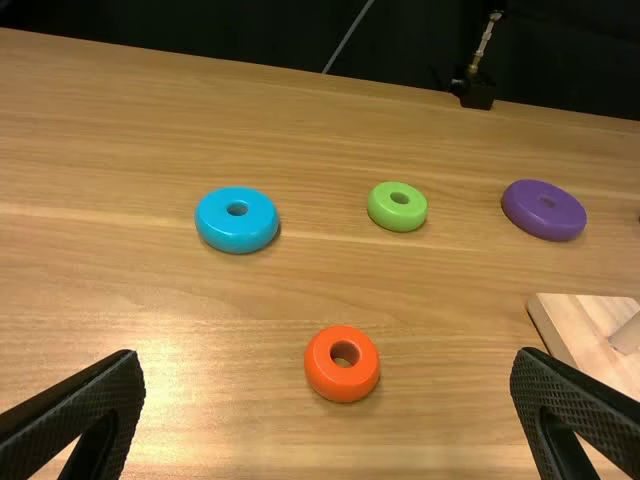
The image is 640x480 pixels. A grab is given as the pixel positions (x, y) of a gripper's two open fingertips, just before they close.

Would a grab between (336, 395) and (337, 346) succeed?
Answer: No

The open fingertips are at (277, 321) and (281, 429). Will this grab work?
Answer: No

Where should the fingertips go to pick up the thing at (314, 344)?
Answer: [[287, 349], [393, 392]]

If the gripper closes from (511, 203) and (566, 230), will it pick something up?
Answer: No

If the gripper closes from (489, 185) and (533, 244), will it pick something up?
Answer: No

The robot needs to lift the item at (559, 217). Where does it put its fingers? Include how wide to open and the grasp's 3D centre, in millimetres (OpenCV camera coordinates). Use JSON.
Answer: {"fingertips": [[497, 192], [585, 238]], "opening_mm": 90, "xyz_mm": [212, -24, 380]}

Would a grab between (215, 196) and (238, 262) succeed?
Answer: Yes

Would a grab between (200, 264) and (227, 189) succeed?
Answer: Yes

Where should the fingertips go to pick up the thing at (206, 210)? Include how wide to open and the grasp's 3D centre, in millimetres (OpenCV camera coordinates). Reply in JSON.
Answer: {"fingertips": [[179, 224], [291, 226]], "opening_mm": 84, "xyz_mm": [-66, -10, 301]}

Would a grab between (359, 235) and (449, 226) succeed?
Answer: No

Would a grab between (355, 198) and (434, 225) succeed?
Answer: Yes

